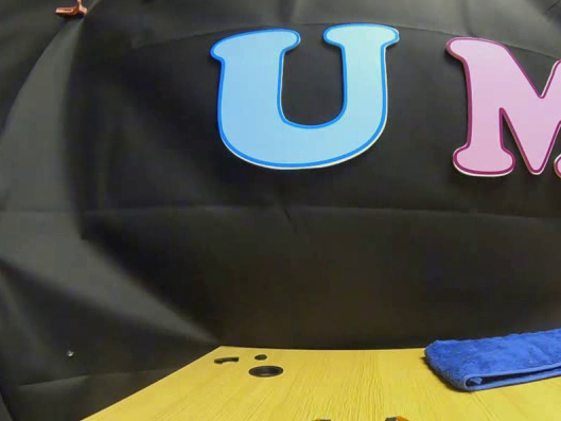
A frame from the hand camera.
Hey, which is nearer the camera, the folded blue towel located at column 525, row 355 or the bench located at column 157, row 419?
Out of the folded blue towel located at column 525, row 355 and the bench located at column 157, row 419, closest to the camera is the bench.
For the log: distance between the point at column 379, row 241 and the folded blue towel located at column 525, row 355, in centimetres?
Going straight from the point at column 379, row 241 to the folded blue towel located at column 525, row 355 covers 31.7 centimetres.
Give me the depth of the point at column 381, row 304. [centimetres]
The point at column 381, row 304 sits 54.3 centimetres from the camera.
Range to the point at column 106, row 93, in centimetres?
The distance between the lens and the point at column 106, row 93 is 62.1 centimetres.
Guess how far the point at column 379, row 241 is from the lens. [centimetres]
The distance between the lens and the point at column 379, row 241 is 53.9 centimetres.
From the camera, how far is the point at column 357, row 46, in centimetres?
The depth at the point at column 357, row 46 is 53.6 centimetres.
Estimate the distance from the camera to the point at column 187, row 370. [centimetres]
The range from the camera to the point at column 187, row 370 is 46.8 centimetres.
